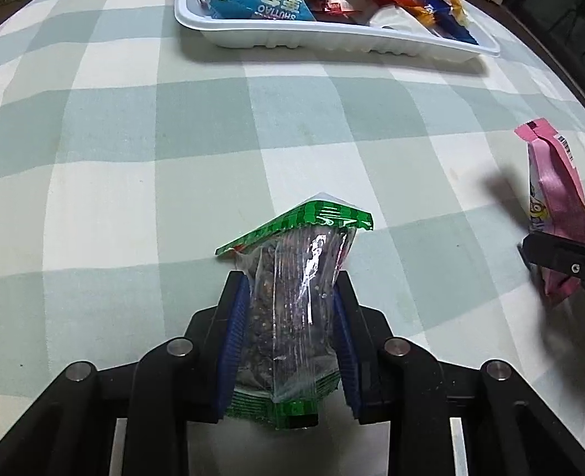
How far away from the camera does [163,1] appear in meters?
0.237

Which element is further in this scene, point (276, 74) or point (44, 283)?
point (276, 74)

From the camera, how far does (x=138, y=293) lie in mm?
139

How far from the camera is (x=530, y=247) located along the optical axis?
0.584ft

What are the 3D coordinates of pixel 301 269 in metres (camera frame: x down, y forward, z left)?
(0.012, 0.127, -0.003)

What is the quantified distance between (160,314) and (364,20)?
0.278m

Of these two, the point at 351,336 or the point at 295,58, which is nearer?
the point at 351,336

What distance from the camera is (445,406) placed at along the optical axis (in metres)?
0.061

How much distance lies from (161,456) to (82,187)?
148 millimetres

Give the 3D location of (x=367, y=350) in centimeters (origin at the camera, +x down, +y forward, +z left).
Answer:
(2.9, 8.2, -1.9)

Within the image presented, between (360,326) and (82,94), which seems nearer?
(360,326)

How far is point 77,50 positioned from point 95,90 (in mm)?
59

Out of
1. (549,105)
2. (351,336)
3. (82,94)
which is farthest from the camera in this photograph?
(549,105)

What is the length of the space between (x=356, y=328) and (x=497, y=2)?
3014 millimetres

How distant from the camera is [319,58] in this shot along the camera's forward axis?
0.759 ft

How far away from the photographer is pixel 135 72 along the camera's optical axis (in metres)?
0.192

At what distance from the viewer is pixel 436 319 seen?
0.161m

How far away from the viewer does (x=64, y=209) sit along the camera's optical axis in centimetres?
14.5

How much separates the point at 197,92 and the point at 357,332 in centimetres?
17.4

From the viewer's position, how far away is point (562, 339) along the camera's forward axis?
16.7 centimetres

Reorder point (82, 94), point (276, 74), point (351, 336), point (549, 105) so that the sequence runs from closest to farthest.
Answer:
point (351, 336), point (82, 94), point (276, 74), point (549, 105)

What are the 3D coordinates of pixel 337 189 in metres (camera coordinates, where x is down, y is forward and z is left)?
(-0.026, 0.183, -0.025)

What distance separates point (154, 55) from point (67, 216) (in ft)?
0.440
